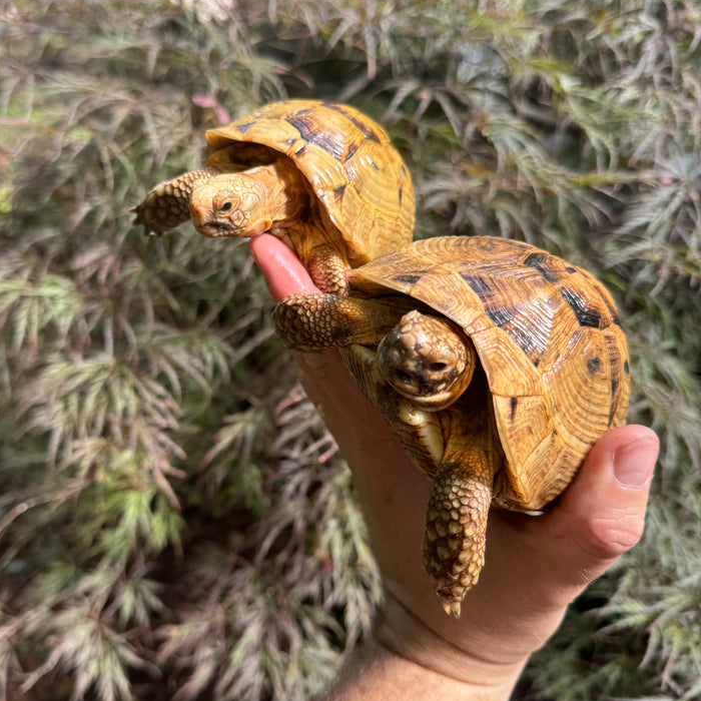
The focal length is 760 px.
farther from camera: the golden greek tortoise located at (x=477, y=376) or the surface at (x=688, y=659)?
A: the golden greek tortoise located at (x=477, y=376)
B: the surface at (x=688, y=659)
B

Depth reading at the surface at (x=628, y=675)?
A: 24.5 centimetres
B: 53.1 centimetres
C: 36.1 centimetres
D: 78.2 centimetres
C

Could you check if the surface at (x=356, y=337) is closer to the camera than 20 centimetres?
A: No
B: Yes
A

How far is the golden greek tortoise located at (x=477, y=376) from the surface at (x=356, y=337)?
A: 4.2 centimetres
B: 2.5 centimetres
A

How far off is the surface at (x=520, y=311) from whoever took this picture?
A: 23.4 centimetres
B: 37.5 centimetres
A

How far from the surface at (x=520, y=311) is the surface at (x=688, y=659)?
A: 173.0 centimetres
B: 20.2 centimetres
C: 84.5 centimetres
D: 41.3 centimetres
B

